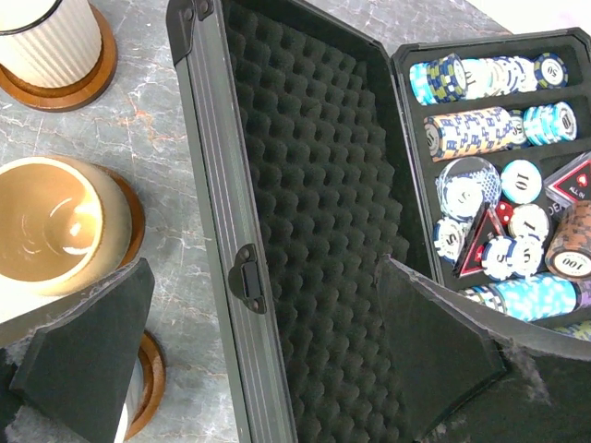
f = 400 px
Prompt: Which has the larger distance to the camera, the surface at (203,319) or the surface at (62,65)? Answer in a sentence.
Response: Of the surface at (203,319) and the surface at (62,65), the one farther from the camera is the surface at (203,319).

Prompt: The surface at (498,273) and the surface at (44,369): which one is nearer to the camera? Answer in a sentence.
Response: Of the surface at (498,273) and the surface at (44,369), the lower depth value goes to the surface at (44,369).

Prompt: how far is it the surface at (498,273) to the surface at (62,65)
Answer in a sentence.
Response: The direct distance between the surface at (498,273) and the surface at (62,65) works out to 40.3 cm.

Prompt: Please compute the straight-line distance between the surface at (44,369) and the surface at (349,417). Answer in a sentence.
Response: The 3D distance between the surface at (44,369) and the surface at (349,417) comes to 22.5 cm.

